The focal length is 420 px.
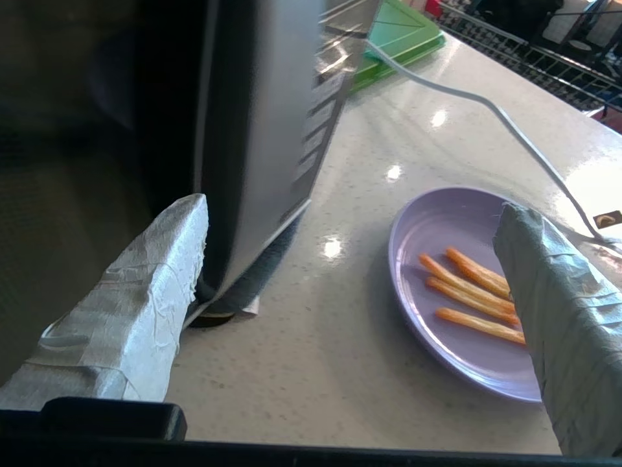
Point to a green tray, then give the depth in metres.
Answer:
[402,39], 0.526 metres

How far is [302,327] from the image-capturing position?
30.6cm

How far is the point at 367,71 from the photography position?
477 millimetres

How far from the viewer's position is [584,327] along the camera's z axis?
8.4cm

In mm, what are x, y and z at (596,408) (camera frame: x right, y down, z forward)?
(54, 33, 78)

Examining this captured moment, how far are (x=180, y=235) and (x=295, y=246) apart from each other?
9.44 inches

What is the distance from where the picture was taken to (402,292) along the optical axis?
0.316 metres

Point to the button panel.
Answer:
(311, 130)

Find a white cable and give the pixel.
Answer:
(520,136)

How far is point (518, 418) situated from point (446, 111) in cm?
34.7

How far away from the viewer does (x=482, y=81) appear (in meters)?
0.567

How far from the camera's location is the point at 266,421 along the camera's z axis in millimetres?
260

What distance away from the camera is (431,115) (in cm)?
49.4

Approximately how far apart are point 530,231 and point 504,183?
0.380m

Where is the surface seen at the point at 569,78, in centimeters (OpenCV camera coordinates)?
(57.5, -34.5, 91.9)

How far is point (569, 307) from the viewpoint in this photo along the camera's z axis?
8.9 centimetres

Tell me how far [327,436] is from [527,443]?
0.491ft

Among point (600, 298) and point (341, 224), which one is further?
point (341, 224)

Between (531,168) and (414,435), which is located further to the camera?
(531,168)
